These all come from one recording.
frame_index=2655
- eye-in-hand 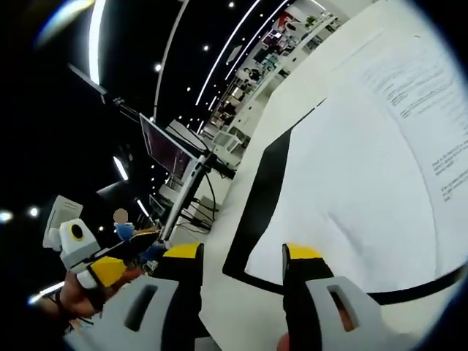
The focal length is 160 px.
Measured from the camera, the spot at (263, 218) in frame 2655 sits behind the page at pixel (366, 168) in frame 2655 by 127 mm.
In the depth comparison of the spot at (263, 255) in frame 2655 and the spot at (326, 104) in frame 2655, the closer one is the spot at (263, 255) in frame 2655.
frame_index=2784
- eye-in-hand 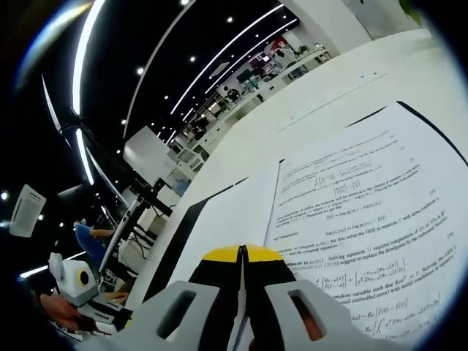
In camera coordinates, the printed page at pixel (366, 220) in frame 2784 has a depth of 76 mm.
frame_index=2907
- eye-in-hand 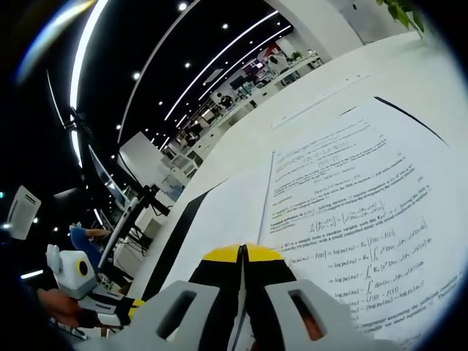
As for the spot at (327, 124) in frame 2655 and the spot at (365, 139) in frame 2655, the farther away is the spot at (327, 124) in frame 2655.
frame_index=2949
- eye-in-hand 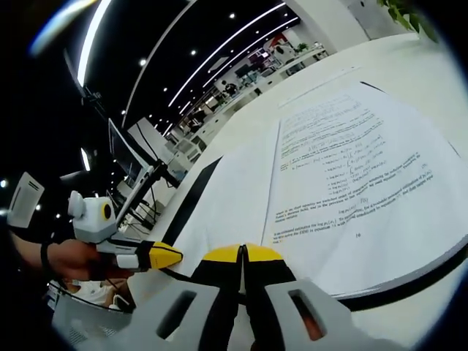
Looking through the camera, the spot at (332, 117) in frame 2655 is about 190 mm away.
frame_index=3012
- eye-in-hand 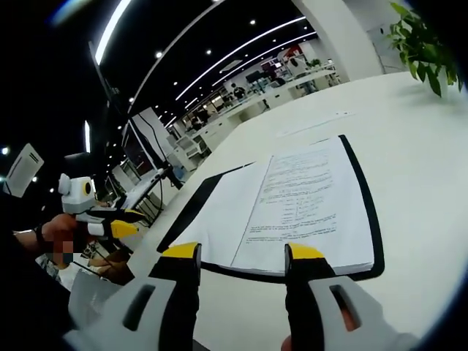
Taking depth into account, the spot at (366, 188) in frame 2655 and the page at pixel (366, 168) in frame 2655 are 21 mm apart.
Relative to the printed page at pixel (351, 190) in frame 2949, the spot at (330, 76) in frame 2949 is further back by 226 mm.
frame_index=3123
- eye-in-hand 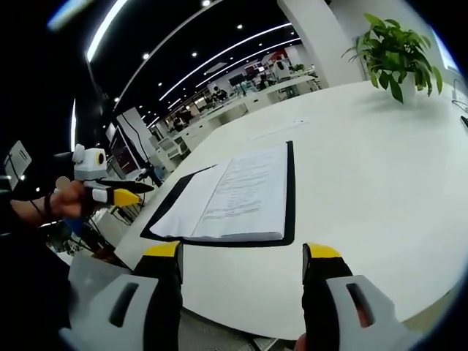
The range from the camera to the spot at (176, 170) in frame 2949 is 3996 mm.
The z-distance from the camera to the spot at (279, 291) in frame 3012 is 140 mm.
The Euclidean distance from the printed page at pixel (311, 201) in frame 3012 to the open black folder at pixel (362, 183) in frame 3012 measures 90 mm.
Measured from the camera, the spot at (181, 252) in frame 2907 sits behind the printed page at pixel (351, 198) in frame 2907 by 140 mm.
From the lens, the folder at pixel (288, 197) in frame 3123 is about 260 mm away.
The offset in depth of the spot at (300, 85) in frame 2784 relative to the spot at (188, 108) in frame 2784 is -4482 mm.
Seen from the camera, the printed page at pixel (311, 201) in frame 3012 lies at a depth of 214 mm.
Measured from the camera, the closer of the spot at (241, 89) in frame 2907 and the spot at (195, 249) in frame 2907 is the spot at (195, 249) in frame 2907.
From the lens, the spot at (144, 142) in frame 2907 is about 4075 mm away.
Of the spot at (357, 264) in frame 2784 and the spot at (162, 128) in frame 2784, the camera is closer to the spot at (357, 264) in frame 2784.
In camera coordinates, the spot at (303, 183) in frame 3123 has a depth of 272 mm.
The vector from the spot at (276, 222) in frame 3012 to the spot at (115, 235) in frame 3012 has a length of 257 mm.
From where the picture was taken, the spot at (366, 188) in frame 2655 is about 97 mm away.
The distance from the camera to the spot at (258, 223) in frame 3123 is 234 mm.
